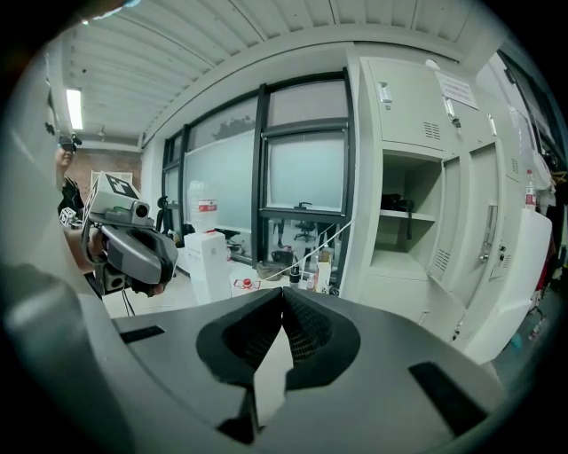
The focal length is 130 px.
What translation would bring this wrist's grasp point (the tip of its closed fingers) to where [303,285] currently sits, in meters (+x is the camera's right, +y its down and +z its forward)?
(0.179, 0.496, 1.034)

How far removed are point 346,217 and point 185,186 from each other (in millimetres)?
2588

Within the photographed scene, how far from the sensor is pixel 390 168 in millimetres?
655

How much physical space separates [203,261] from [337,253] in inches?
49.34

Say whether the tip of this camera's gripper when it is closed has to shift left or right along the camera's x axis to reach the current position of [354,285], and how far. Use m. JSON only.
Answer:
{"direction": "right", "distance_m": 0.288}

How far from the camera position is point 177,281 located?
1.62 meters

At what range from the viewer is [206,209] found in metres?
1.06

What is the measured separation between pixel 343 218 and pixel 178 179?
2.62 m

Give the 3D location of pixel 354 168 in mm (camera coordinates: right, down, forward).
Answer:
(553, -454, 948)

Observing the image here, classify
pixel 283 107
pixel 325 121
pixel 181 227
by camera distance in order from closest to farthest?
pixel 325 121
pixel 283 107
pixel 181 227

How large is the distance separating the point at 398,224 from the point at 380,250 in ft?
0.85

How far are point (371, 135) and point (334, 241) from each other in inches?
40.61

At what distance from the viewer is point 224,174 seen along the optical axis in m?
1.62

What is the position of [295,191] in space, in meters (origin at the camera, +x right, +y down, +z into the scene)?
(0.100, -0.335, 1.286)

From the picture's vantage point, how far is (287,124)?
1125mm

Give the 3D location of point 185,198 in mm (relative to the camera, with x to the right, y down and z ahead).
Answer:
(-1769, -484, 2059)

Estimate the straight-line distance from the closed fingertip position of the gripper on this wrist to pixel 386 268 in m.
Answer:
0.51

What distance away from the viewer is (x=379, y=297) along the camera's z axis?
0.42 meters

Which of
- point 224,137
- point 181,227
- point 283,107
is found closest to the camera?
point 283,107

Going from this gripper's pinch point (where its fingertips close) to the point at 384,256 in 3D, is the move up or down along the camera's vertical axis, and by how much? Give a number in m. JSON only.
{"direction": "down", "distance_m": 0.092}

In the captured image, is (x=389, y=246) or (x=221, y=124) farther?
(x=221, y=124)

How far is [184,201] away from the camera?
6.843 ft

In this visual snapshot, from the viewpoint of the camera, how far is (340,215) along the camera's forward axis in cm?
108.7

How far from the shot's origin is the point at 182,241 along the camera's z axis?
2.14 meters

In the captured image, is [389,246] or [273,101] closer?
[389,246]

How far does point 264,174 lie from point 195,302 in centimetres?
169.8

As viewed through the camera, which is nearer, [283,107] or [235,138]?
[283,107]
